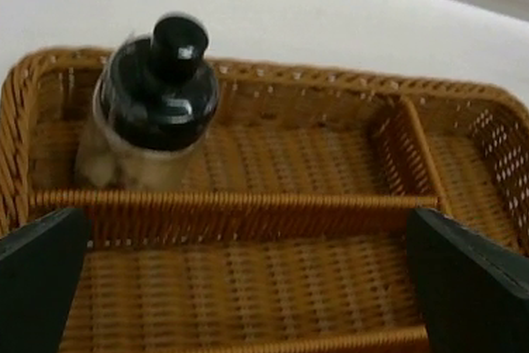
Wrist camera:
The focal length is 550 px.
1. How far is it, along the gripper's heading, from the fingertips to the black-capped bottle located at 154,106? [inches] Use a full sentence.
Moving straight along its axis, the tool tip reaches the level of the black-capped bottle located at 154,106 after 4.0in.
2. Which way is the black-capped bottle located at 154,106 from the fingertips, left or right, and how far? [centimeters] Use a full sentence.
Lining my fingers up with the black-capped bottle located at 154,106 takes a sideways move of 4.6cm to the left.
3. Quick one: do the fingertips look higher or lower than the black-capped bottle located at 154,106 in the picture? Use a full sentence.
In the picture, the fingertips appear lower than the black-capped bottle located at 154,106.
